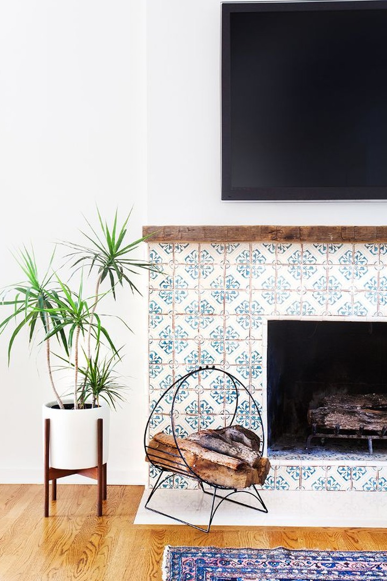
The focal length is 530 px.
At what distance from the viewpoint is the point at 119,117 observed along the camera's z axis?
264cm

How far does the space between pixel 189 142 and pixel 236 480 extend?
58.6 inches

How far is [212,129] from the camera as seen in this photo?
243 cm

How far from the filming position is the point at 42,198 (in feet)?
8.74

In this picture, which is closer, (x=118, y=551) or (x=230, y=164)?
(x=118, y=551)

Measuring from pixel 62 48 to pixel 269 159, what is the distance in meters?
1.19

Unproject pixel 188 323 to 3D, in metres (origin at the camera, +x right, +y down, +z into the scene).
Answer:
(-0.02, 0.15, 2.44)

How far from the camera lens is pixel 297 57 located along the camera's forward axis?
7.89ft

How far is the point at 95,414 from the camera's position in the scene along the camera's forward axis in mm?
2267

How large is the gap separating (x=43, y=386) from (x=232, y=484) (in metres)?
1.13

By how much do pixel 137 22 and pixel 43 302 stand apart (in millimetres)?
1472

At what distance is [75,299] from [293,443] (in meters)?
1.30

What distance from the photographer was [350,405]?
258 cm

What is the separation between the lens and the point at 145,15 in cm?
257

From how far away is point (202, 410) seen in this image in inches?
95.8

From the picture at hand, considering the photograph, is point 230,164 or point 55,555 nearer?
point 55,555

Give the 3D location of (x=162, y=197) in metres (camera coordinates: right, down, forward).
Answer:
(-0.14, -0.43, 2.44)

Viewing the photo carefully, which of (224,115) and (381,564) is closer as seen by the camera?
(381,564)

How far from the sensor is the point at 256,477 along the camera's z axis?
214 centimetres

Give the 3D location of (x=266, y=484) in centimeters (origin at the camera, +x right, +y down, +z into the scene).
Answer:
(33, 88, 239)

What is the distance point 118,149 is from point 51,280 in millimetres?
743
